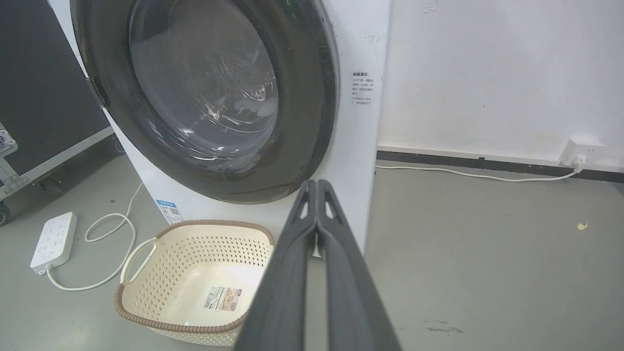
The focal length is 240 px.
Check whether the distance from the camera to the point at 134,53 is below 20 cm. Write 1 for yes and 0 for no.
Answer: 0
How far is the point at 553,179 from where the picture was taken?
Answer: 83.3 cm
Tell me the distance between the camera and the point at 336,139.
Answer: 40.3 cm
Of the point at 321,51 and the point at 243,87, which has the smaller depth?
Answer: the point at 321,51
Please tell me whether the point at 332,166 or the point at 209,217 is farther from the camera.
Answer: the point at 209,217
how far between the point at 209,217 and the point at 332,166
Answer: 40.9 cm
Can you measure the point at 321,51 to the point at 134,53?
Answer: 38.0 cm
